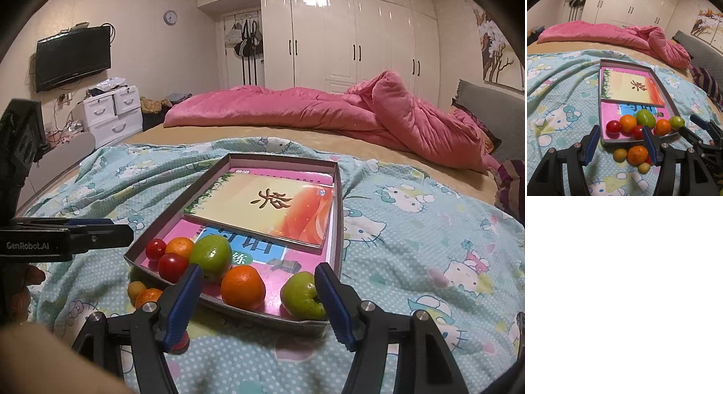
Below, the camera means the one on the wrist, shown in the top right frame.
1. How far does the camera sit from the pink quilt @ (609,34) in cm? Digits only.
56.8
2. Check whether the distance from the camera to the small green guava @ (677,122) is below 30 centimetres. (yes/no)
Yes
3. How far away from the viewer does the big green fruit @ (646,119) sit in cm? Digits only.
18.9
4. Can you tell how far the blue cartoon-print blanket @ (556,98) is from the camera in cm? Digits only.
18.7
5. Depth check: which is nearer the camera, the spot at (615,85) or the spot at (630,151)?
spot at (630,151)
6. What is the distance between the camera and the spot at (582,159) in cm? Digits only.
5.8
7. camera to the spot at (555,124) distance pls
Use cm. Digits only.
14.0
8. Is the spot at (630,180) set back farther from the camera than the spot at (642,123)? (yes/no)
No
